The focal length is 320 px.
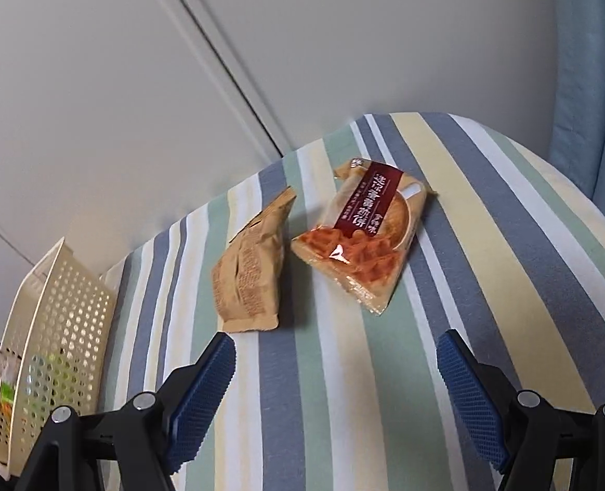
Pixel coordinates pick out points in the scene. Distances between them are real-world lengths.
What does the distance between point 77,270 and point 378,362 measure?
0.353 meters

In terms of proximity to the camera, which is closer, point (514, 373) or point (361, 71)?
point (514, 373)

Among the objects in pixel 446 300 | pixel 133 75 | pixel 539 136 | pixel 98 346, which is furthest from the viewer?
pixel 539 136

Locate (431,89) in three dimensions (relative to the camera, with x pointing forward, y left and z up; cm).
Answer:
(31.8, -14.5, 18.2)

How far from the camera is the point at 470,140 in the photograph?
26.3 centimetres

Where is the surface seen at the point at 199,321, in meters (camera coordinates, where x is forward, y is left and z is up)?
(0.283, 0.097, -0.070)

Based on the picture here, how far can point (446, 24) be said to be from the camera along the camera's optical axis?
262 mm

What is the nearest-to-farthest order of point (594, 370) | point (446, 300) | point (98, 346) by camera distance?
point (594, 370)
point (446, 300)
point (98, 346)

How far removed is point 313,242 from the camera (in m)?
0.225

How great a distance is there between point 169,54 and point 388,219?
0.878 feet

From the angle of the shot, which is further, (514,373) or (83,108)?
(83,108)

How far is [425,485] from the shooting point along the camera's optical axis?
122 mm

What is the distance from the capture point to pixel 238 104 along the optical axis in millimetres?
316

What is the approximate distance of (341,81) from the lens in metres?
0.309

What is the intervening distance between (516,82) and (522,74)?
16mm

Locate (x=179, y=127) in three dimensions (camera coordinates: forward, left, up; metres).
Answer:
(0.323, 0.140, 0.131)

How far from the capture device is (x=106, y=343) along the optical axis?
1.075 feet

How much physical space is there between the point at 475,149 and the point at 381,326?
0.185 meters

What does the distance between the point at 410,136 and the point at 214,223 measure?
0.784 feet

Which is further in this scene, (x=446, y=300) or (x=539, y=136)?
(x=539, y=136)

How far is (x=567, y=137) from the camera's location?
10.50 inches

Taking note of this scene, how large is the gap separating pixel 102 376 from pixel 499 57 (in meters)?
0.601

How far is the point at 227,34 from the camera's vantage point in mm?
260
